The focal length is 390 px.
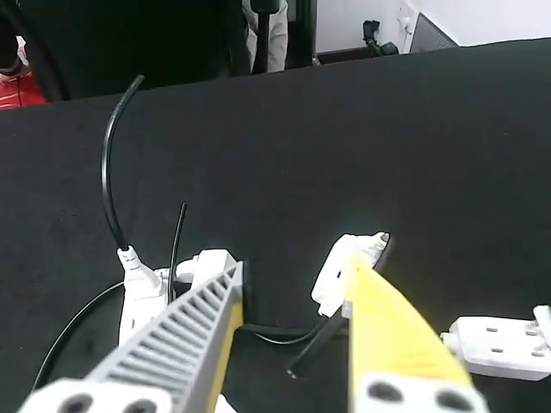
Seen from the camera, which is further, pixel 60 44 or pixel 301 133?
pixel 60 44

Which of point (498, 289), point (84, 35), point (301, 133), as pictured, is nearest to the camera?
point (498, 289)

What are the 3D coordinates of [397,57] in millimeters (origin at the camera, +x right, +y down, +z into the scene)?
(155, -170, 464)

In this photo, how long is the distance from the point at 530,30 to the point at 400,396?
0.92m

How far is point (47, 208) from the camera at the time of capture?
346mm

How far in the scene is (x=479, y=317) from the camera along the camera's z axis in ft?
0.77

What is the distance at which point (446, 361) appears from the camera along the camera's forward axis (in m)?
0.08

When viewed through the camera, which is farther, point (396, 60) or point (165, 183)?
point (396, 60)

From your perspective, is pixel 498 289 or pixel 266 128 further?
pixel 266 128

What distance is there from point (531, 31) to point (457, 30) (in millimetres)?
231

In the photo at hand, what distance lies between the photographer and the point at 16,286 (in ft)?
0.98

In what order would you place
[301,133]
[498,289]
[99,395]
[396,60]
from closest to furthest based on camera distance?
[99,395] → [498,289] → [301,133] → [396,60]

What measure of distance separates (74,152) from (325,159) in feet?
0.81

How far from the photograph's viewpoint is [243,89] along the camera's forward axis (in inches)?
17.49

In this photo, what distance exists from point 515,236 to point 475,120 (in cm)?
13.9

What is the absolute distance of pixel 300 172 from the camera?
35.2cm

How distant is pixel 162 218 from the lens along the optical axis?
32.9 centimetres

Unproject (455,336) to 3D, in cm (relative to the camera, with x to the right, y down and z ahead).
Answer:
(11.1, 7.9, 23.0)

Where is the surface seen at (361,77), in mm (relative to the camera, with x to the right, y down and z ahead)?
(107, -141, 442)

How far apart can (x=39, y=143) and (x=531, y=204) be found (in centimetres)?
45.9

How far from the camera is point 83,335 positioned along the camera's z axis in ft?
0.88

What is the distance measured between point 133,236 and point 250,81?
232 mm

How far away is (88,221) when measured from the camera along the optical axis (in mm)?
333
